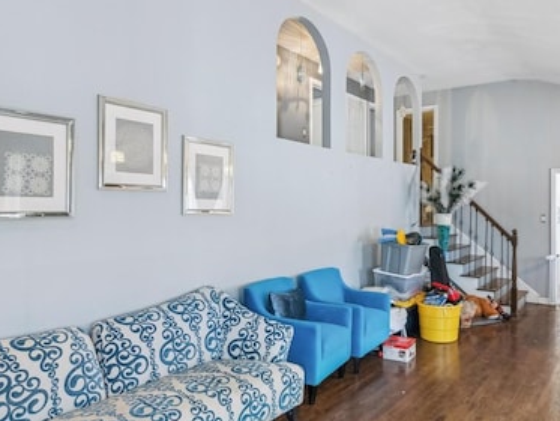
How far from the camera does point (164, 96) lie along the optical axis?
10.5 feet

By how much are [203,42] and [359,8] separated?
1.74 meters

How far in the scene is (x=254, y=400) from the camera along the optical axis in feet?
8.55

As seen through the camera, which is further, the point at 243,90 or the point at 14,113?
the point at 243,90

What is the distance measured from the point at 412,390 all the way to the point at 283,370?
4.22ft

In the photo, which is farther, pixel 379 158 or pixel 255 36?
pixel 379 158

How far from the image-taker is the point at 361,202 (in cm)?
524

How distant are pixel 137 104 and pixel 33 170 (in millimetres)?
743

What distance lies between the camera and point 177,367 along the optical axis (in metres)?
2.88

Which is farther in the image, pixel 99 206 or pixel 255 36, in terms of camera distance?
pixel 255 36

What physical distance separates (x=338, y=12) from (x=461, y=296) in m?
3.31

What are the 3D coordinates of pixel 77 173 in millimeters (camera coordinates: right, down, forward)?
(-1095, -198, 2768)

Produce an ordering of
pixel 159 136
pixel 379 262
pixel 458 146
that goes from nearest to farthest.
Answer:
pixel 159 136 < pixel 379 262 < pixel 458 146

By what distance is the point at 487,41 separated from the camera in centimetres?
504

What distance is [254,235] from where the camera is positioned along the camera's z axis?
12.7 feet

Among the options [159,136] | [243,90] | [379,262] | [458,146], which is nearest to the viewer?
[159,136]

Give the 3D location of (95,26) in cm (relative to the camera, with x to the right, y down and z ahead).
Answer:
(-102, -103, 285)

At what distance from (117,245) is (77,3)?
1.36 m

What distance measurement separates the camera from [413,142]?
21.4 feet

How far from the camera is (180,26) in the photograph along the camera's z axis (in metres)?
3.31

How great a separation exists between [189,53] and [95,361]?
2.06 meters

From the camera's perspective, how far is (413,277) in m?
4.96

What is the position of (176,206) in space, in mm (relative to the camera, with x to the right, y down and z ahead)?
(-682, -21, 3303)
